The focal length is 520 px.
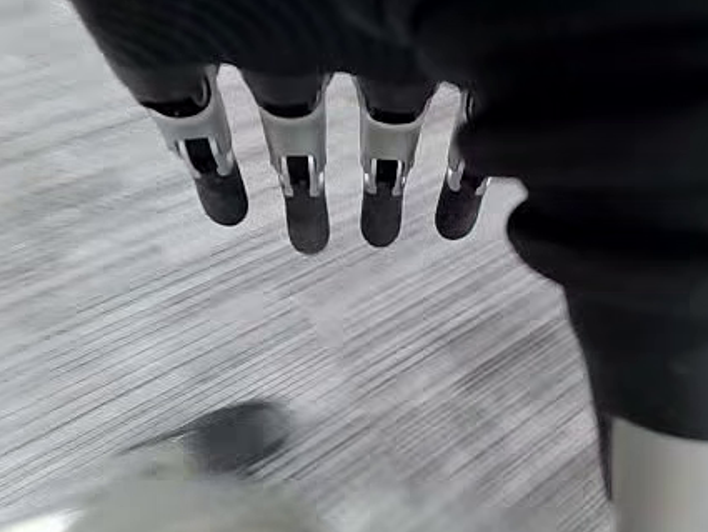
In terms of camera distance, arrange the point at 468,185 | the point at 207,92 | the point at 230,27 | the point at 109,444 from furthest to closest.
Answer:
the point at 109,444 → the point at 468,185 → the point at 207,92 → the point at 230,27

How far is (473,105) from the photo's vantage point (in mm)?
69

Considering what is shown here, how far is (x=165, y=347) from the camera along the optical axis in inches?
21.02

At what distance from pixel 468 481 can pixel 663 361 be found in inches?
21.53

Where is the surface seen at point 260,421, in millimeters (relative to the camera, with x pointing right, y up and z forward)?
(-96, -160, 526)

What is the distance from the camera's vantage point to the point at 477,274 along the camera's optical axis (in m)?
0.629

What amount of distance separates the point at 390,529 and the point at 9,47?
646 millimetres

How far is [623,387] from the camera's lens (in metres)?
0.066

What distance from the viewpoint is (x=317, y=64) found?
86 mm

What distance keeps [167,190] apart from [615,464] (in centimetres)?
57.5

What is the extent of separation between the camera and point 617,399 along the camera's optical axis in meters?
0.068

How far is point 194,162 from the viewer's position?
0.149 m

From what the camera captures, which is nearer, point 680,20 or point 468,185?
point 680,20

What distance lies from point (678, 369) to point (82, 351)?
55.7cm

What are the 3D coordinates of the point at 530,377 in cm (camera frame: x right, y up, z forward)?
(21.1, -13.3, 60.2)

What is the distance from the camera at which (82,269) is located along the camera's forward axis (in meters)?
0.545

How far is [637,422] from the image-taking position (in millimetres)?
67

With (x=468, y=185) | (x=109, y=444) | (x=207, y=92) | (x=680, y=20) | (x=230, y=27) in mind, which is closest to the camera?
(x=680, y=20)

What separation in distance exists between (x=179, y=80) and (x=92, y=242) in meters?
0.506

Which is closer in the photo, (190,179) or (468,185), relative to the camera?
(468,185)

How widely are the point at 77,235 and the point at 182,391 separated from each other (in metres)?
0.191

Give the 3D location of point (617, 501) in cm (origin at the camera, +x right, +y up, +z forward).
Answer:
(4.1, -3.6, 7.5)

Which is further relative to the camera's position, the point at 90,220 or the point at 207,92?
the point at 90,220
